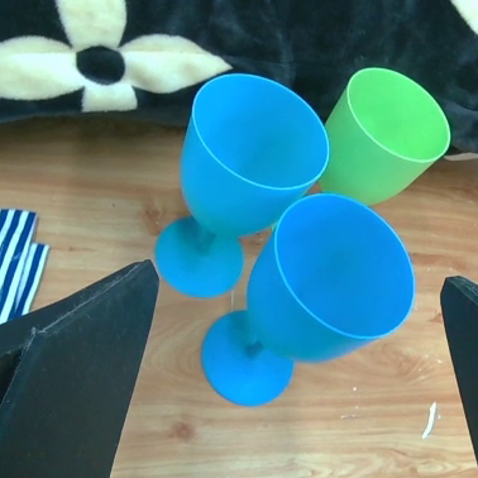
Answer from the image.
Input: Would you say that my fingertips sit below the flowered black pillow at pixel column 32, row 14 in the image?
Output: Yes.
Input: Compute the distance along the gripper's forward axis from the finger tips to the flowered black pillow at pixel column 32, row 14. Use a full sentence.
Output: Ignoring sideways offset, the flowered black pillow is ahead of the fingertips along the tool axis by 20.4 cm.
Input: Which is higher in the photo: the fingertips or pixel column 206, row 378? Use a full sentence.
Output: The fingertips are higher in the photo.
